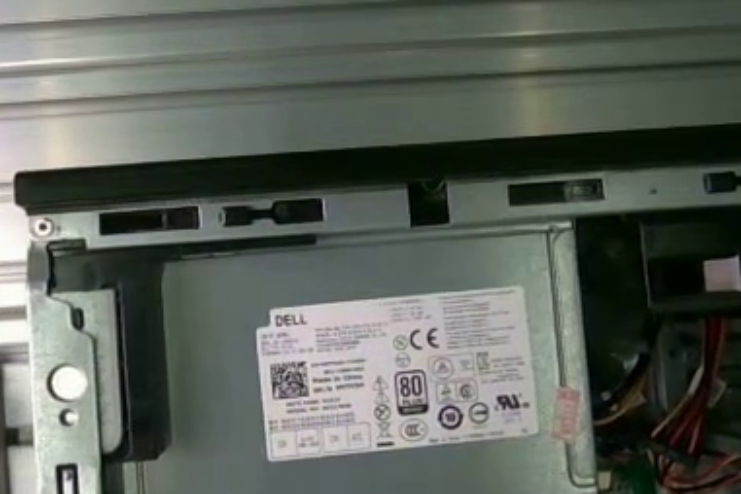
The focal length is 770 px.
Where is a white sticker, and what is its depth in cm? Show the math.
Position in the image: (409, 372)
Edge pixels: (260, 387), (529, 360)
Span in pixels = √((529 - 260)² + (387 - 360)²) = 270 px
Real span ≈ 7.7 cm
Depth = focal length × real span / span in pixels = 770 × 7.7 / 270 = 22.0 cm
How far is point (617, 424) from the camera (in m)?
0.35
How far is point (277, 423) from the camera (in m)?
0.21
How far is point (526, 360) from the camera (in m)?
0.22
